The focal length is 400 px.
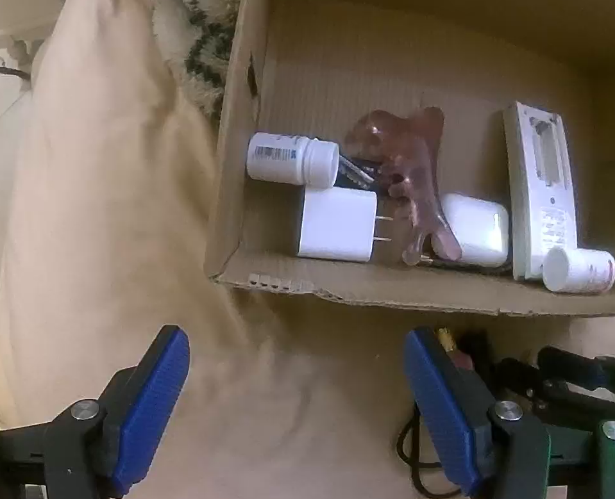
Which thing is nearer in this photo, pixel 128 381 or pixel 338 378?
pixel 128 381

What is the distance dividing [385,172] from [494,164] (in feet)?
0.286

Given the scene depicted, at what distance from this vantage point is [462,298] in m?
0.169

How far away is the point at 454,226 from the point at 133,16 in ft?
0.995

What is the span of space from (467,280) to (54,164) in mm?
286

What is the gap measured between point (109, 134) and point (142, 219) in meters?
0.072

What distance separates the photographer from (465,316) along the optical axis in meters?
0.243

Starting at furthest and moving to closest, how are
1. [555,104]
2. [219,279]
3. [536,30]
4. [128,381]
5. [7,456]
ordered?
[555,104] > [536,30] > [219,279] > [128,381] > [7,456]

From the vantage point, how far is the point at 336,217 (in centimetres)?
22.1

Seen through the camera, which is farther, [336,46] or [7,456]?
[336,46]

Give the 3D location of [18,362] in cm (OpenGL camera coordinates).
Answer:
(-18.7, -7.7, -19.9)

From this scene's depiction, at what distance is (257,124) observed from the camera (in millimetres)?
235

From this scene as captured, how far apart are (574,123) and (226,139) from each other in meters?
0.280

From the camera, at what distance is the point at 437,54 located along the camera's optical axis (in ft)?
0.794

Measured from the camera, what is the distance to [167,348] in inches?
4.07

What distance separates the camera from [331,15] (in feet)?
0.766

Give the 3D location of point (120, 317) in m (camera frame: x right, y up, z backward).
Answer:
(-0.110, -0.042, -0.214)

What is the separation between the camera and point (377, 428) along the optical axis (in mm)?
218

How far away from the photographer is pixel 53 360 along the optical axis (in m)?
0.202

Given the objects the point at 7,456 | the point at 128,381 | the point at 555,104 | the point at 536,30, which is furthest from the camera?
the point at 555,104

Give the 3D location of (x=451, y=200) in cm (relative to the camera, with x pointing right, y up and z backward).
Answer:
(9.0, 3.0, -23.6)

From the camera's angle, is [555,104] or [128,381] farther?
[555,104]

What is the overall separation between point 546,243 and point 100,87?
332mm
